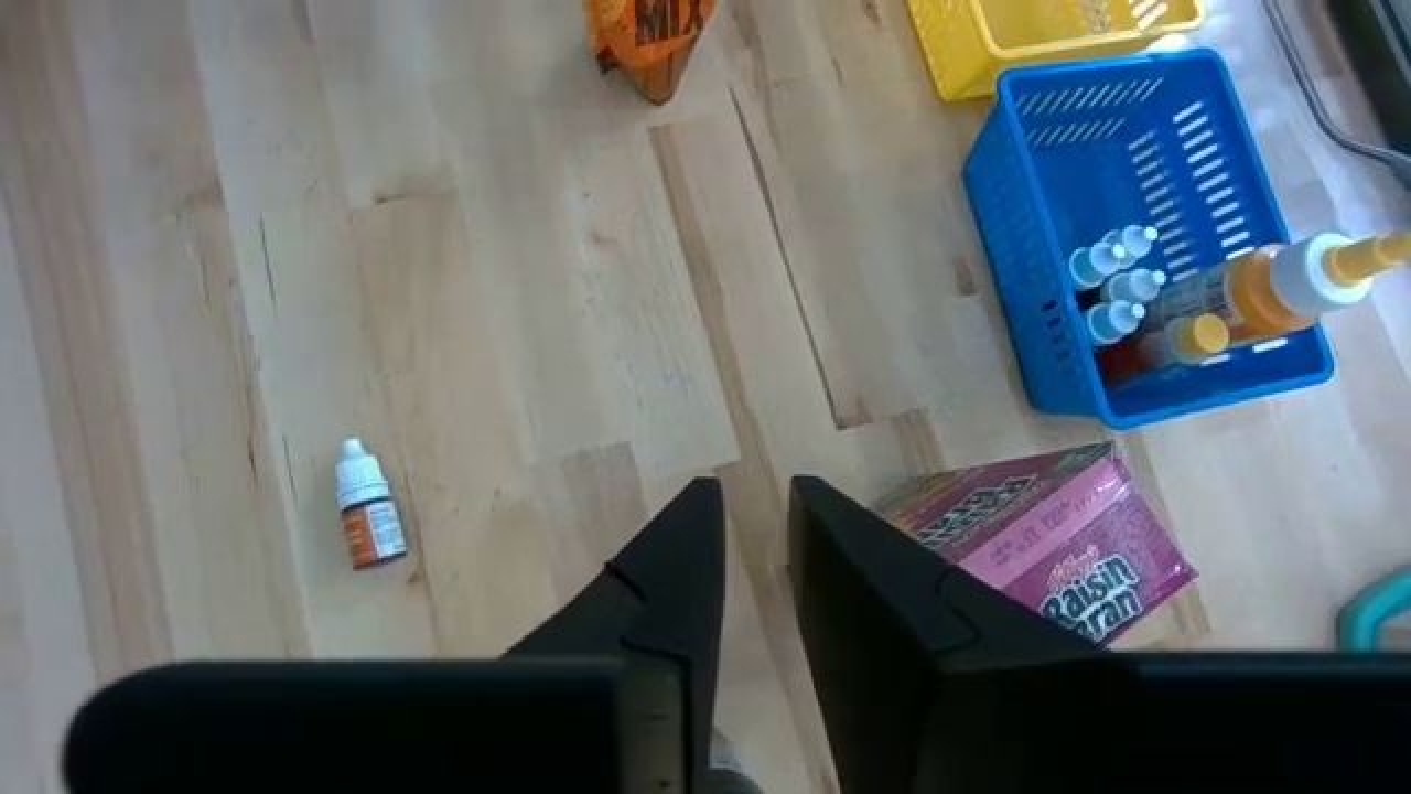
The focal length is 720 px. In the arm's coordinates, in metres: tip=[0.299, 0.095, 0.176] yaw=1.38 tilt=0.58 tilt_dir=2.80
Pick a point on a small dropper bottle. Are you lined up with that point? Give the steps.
Small dropper bottle: pixel (369, 506)
Where the gripper would land: (682, 535)
Gap right in the image ≈ -0.116 m
Gap up in the image ≈ 0.009 m
Image right, in the arm's axes = (cos(yaw), sin(yaw)) = (cos(1.38), sin(1.38)) = (0.190, 0.982)
Image up, in the arm's axes = (-sin(yaw), cos(yaw)) = (-0.982, 0.190)
Move = gap right · image right + gap up · image up = -0.116 · (0.190, 0.982) + 0.009 · (-0.982, 0.190) = (-0.031, -0.112) m
New position = tip + move = (0.299, 0.095) + (-0.031, -0.112) = (0.268, -0.017) m
Distance to move = √((-0.031)² + (-0.112)²) = 0.116 m
Lined up (within 0.02 m)? 0.116 ≥ 0.02, so no
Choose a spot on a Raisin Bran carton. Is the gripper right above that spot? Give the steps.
Raisin Bran carton: pixel (1052, 541)
Where the gripper would land: (682, 535)
Gap right in the image ≈ 0.086 m
Gap up in the image ≈ -0.004 m
Image right, in the arm's axes = (cos(yaw), sin(yaw)) = (cos(1.38), sin(1.38)) = (0.190, 0.982)
Image up, in the arm's axes = (-sin(yaw), cos(yaw)) = (-0.982, 0.190)
Move = gap right · image right + gap up · image up = 0.086 · (0.190, 0.982) + (-0.004) · (-0.982, 0.190) = (0.020, 0.084) m
New position = tip + move = (0.299, 0.095) + (0.020, 0.084) = (0.319, 0.179) m
Distance to move = √(0.020² + 0.084²) = 0.086 m
Lined up (within 0.02 m)? 0.086 ≥ 0.02, so no
